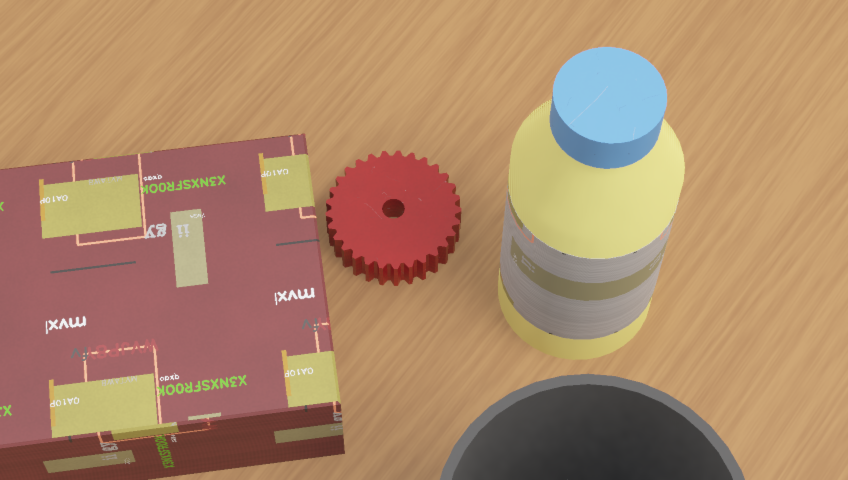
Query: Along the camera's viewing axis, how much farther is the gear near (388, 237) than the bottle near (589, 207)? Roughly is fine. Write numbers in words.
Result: Eighty-two millimetres.
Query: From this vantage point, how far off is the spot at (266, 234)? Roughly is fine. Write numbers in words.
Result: Five hundred thirty-five millimetres.
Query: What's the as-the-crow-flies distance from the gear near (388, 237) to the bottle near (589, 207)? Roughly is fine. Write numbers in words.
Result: One hundred millimetres.
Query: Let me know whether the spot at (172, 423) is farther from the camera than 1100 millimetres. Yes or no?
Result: No.
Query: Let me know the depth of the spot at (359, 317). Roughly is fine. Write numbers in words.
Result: Five hundred sixty-seven millimetres.
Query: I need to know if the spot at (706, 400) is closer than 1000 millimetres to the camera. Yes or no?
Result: Yes.
